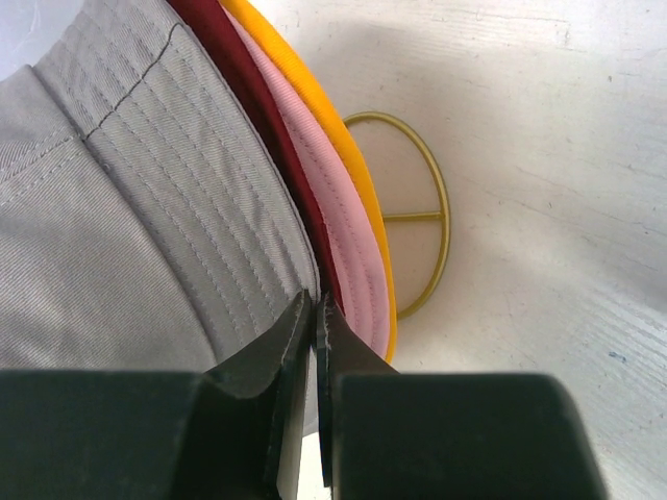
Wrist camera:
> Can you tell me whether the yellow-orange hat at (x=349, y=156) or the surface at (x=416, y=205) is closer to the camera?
I'd say the yellow-orange hat at (x=349, y=156).
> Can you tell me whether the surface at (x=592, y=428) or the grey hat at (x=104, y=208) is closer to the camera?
I'd say the grey hat at (x=104, y=208).
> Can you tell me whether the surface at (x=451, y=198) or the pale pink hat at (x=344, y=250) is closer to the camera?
I'd say the pale pink hat at (x=344, y=250).
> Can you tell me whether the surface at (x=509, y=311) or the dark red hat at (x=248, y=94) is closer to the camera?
I'd say the dark red hat at (x=248, y=94).
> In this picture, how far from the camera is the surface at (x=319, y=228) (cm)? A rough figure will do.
The surface at (x=319, y=228) sits about 15 cm away.
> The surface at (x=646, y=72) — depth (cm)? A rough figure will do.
I'd estimate 15 cm.
